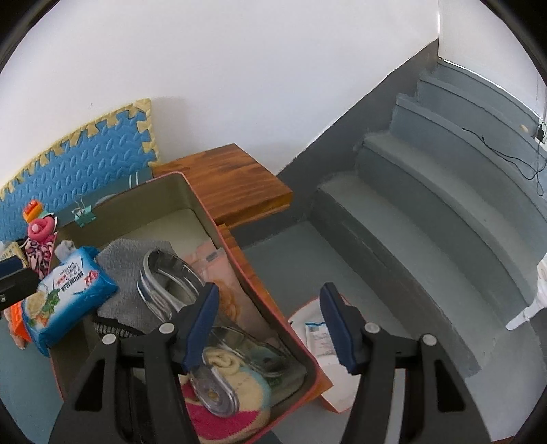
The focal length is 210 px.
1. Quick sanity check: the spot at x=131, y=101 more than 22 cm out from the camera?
yes
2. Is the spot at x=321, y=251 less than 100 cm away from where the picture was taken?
yes
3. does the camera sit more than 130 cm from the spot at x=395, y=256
no
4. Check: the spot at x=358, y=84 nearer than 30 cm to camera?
no
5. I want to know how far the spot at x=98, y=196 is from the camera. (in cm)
roughly 28.3 cm
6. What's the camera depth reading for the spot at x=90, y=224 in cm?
roughly 17.6 cm
